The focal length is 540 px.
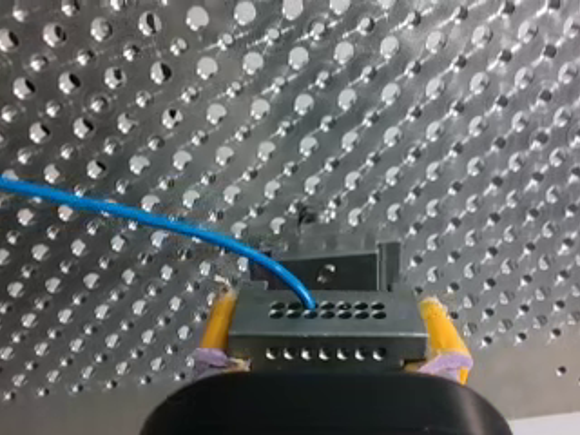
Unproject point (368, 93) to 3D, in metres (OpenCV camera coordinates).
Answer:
(0.036, -0.056, 0.248)

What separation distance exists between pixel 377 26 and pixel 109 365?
0.233 metres

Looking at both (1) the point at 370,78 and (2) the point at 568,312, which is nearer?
(1) the point at 370,78

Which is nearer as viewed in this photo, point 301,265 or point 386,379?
point 386,379

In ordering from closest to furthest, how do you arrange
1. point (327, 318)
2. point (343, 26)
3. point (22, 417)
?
point (327, 318) → point (343, 26) → point (22, 417)

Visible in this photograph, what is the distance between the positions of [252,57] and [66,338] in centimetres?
18.6

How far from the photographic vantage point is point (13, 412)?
0.333 metres

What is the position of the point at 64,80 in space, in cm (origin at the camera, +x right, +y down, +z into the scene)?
(-9.8, -5.9, 24.6)

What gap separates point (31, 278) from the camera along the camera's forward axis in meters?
0.291

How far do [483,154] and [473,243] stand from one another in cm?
5.0

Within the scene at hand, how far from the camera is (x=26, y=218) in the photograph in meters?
0.277

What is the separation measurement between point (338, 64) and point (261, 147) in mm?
52

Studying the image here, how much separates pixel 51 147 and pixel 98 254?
0.058 metres

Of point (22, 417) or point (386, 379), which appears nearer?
point (386, 379)

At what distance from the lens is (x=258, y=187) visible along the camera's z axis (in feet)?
0.882

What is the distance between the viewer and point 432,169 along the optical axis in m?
0.267

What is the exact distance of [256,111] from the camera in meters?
0.251

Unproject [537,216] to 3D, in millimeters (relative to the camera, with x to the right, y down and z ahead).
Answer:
(128, -1, 277)

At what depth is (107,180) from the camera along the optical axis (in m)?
0.267

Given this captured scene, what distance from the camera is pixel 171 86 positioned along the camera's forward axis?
9.72 inches

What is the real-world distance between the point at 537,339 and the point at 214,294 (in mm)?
189

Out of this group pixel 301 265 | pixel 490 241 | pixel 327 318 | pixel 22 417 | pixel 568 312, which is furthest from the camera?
pixel 22 417

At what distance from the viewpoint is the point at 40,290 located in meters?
0.295
